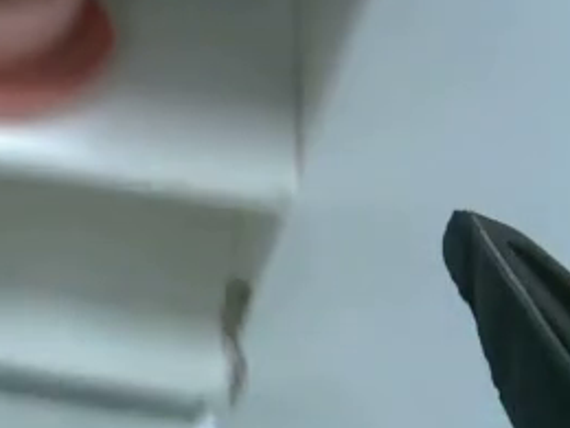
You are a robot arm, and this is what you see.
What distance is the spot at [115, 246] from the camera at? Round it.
77 cm

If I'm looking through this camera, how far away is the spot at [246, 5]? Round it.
62 cm

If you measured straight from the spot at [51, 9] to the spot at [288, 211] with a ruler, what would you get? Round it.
21 cm

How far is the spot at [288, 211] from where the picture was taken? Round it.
50 cm

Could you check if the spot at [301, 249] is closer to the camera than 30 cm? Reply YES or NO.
NO

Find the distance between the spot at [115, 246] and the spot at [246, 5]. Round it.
30 cm

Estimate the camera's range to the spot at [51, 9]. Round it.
48 cm

